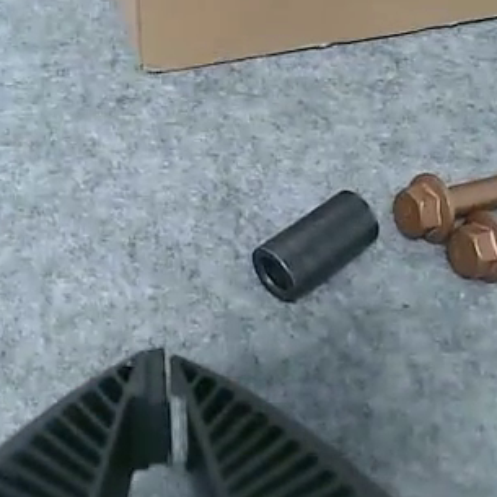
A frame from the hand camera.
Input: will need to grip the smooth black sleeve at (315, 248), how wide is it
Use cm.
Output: 1.8cm.
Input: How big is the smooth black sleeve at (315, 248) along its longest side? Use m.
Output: 0.037m.
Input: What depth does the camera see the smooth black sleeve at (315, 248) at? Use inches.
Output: 7.9in.
